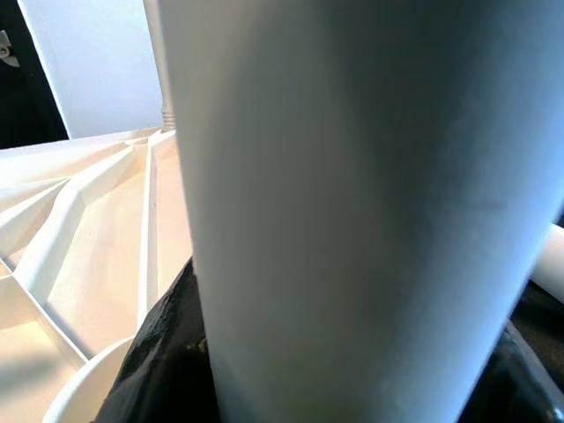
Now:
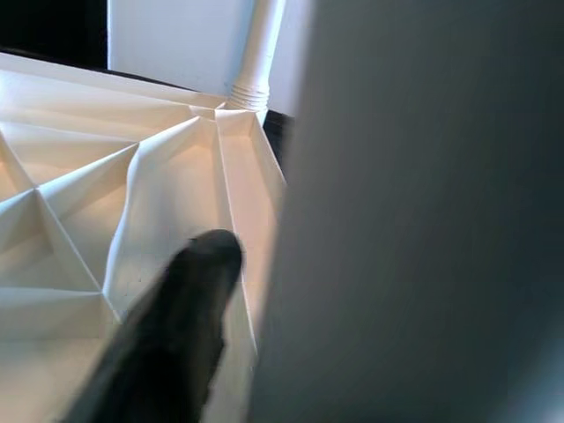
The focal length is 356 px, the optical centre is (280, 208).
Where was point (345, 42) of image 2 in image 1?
out of view
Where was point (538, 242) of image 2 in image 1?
on the gripper
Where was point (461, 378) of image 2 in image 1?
on the gripper
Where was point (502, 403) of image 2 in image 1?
on the gripper
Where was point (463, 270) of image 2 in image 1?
on the gripper
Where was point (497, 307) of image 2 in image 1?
on the gripper
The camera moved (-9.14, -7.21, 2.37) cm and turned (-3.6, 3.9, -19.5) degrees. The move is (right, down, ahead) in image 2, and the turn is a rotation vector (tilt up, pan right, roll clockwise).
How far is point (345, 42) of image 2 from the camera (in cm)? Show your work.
Same point in image 1: out of view, so can't triangulate
Estimated depth ≈ 6.5 cm
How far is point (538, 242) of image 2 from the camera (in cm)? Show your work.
Same point in image 1: it moves with the camera, so can't triangulate
Estimated depth ≈ 4.0 cm
